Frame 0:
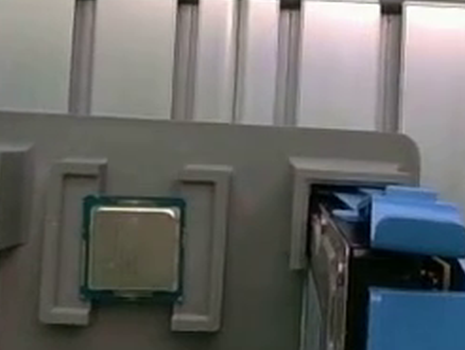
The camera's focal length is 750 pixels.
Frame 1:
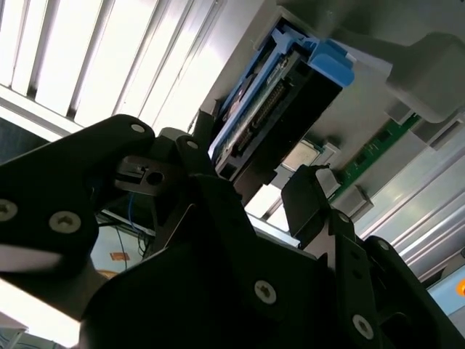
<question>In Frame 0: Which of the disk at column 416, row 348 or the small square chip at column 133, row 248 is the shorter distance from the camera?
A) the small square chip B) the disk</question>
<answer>B</answer>
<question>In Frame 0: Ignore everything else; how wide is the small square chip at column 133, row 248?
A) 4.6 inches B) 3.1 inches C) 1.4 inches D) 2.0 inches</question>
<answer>C</answer>
